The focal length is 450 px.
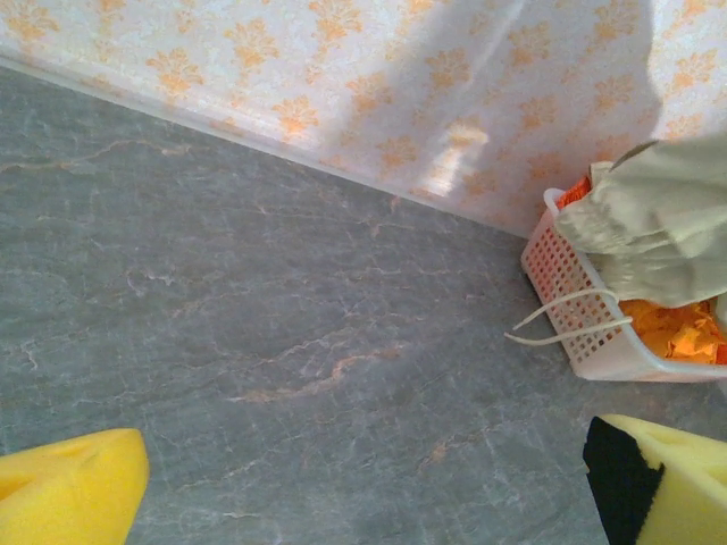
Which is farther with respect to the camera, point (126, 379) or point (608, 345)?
point (608, 345)

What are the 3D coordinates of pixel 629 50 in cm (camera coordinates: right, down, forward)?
(32.0, -26.3, 52.1)

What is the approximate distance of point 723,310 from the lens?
459mm

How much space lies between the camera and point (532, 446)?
0.44 m

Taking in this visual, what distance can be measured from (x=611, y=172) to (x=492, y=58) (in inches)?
7.49

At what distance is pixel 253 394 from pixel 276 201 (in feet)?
0.75

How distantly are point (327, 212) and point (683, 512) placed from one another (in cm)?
47.3

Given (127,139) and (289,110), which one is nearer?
(127,139)

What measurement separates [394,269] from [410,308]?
0.05 meters

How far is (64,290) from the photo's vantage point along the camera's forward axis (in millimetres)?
329

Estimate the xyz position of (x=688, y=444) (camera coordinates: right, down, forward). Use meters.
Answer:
(0.056, 0.029, 0.075)

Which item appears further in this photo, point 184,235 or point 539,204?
point 539,204

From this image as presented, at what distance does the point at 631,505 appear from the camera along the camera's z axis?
0.08 meters

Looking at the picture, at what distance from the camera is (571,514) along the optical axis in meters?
0.41

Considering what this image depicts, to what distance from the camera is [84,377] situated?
0.30 meters

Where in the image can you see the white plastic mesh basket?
(559, 268)

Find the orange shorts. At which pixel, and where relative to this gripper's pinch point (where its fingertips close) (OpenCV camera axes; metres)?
(673, 326), offset (0.343, 0.023, 0.389)

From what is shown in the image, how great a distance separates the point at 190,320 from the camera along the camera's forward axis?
0.36m

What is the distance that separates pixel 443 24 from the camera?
0.48 metres
